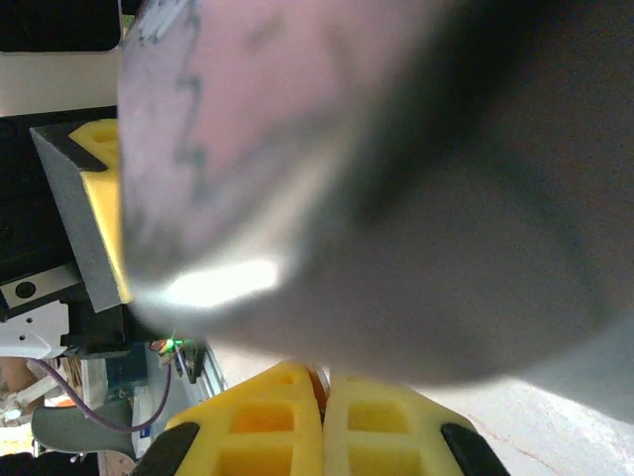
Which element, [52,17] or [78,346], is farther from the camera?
[78,346]

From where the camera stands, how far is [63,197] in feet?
0.367

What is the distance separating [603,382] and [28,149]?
0.194 meters

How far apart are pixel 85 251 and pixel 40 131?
0.036 m

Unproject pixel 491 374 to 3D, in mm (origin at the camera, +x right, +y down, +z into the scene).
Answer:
(67, 52, 147)

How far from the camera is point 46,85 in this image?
12.9 centimetres

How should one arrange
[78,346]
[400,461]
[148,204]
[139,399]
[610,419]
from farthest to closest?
[139,399]
[78,346]
[610,419]
[148,204]
[400,461]

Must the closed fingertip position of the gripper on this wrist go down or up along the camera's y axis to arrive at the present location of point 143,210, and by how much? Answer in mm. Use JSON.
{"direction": "up", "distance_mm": 40}

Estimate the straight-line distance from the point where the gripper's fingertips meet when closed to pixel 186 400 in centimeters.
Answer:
53.1

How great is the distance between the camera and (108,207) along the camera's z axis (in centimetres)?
9.3

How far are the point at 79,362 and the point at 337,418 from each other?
3.397ft

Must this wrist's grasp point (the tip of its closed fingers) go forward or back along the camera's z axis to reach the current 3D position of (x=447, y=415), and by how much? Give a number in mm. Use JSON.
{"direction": "back", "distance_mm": 27}

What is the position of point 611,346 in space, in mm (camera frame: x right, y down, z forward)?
(88, 32, 114)

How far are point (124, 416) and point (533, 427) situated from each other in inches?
42.82

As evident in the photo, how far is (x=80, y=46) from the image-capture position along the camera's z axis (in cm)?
13.3

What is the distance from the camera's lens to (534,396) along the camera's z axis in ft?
0.439

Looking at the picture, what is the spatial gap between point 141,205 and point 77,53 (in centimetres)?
7.8

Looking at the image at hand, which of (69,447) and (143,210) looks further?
(69,447)

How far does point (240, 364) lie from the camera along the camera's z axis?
0.374 meters

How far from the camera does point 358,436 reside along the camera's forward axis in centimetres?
6.1

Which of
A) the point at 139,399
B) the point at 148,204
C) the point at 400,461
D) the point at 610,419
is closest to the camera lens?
the point at 400,461

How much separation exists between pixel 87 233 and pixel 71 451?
1151mm

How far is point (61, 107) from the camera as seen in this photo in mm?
132

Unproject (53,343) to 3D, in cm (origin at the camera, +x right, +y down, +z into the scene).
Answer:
(-28.9, 11.7, 42.6)

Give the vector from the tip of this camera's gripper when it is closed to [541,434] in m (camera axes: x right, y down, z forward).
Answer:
(0.076, 0.034, 0.038)

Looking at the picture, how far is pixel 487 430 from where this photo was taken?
0.150 m

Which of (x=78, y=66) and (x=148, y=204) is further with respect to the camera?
(x=78, y=66)
